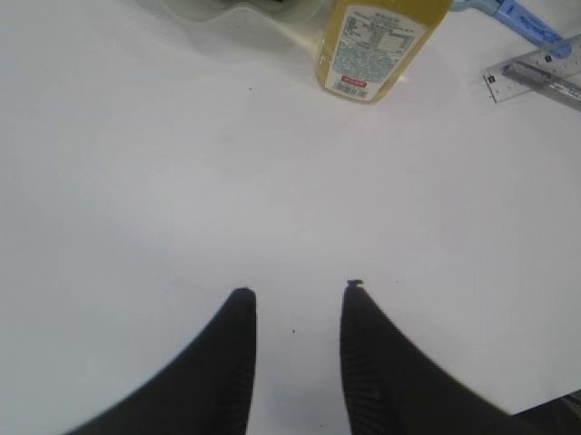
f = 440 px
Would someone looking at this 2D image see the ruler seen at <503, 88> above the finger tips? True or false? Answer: True.
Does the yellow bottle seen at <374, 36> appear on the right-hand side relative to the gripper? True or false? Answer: True.
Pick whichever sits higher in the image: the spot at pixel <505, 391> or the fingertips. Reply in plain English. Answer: The fingertips are higher in the image.
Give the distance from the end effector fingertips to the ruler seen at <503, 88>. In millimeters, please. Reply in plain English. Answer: From the fingertips, the distance to the ruler seen at <503, 88> comes to 315 millimeters.
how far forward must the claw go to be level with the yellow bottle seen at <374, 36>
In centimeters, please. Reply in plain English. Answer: Measured along the approach axis, the fingertips are short of the yellow bottle seen at <374, 36> by 16.4 centimeters.
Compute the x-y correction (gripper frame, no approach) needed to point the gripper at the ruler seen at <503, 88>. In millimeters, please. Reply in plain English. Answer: The in-plane displacement from the gripper axis to the ruler seen at <503, 88> amounts to 165 millimeters right and 30 millimeters up.
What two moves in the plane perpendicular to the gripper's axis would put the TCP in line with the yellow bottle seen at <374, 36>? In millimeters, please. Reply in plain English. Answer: The alignment correction needed for the yellow bottle seen at <374, 36> in the end effector's frame is 43 millimeters right and 70 millimeters up.
